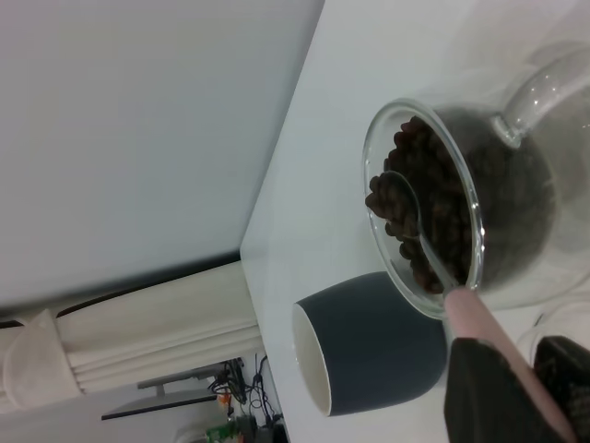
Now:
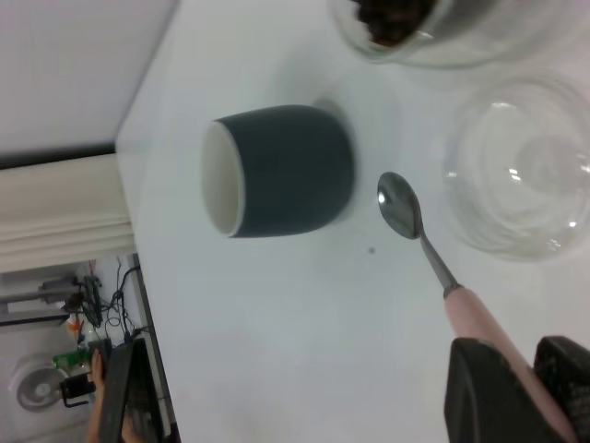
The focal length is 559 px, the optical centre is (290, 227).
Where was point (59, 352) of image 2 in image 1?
[212, 424]
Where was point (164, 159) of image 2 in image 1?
[279, 277]
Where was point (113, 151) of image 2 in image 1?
[239, 259]
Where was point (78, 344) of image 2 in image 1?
[228, 417]
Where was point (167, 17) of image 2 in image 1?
[271, 155]
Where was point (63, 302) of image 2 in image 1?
[213, 377]
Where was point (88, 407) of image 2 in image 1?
out of view
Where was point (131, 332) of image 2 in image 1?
[271, 417]
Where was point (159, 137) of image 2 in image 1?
[273, 256]
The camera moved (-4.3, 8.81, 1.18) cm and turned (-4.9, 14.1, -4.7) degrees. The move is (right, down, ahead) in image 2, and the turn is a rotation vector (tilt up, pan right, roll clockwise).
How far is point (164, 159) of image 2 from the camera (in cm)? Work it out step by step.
Match in image 1: (279, 277)
Lens distortion: small
Without the rotation = (279, 277) rotated by (4.9, -14.1, 4.7) degrees = (136, 223)
Parallax in y = 223 - 159 = 64 px
Pixels from centre = 223 - 227 = -4 px
Depth = (focal length * move down - pixels from centre * move ahead) / parallax = (559 * 8.81 - (-4) * 1.18) / 64 = (4924.79 - (-4.72)) / 64 = 4929.51 / 64 = 77.0 cm
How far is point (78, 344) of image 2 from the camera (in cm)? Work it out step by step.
Match in image 1: (228, 417)
Lens distortion: small
Without the rotation = (228, 417) rotated by (4.9, -14.1, 4.7) degrees = (71, 363)
Parallax in y = 363 - 344 = 19 px
Pixels from centre = 363 - 227 = 136 px
Depth = (focal length * move down - pixels from centre * move ahead) / parallax = (559 * 8.81 - 136 * 1.18) / 19 = (4924.79 - 160.48) / 19 = 4764.31 / 19 = 250.8 cm
